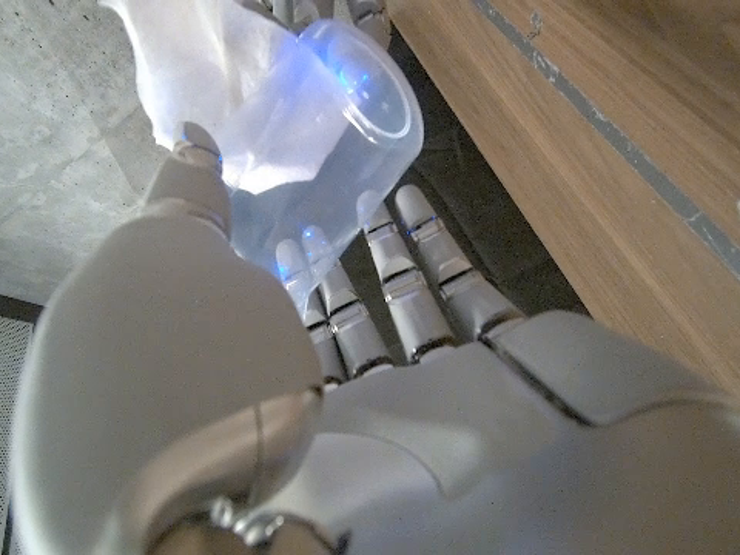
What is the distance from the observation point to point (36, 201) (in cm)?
81.9

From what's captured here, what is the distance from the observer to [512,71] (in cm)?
38.8

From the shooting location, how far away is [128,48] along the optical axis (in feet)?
2.22

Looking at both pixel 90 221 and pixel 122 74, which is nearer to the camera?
pixel 122 74

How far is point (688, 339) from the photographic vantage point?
1.026ft

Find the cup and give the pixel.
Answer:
[309,114]

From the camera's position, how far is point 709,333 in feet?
0.94

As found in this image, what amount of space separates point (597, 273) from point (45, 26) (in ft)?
3.25

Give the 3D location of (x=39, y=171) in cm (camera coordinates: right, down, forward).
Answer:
(-83.5, -24.6, 76.8)

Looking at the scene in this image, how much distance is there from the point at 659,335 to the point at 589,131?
18.3 centimetres

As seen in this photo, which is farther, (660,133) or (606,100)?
(606,100)

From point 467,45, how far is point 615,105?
0.849 ft

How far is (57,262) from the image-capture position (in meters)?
0.99

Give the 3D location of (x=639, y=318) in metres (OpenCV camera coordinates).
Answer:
(0.256, 0.037, 0.370)

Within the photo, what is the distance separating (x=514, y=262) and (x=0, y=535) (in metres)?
1.41

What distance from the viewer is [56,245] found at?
944mm

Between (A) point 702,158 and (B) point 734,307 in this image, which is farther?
(B) point 734,307

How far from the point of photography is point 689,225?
0.838ft
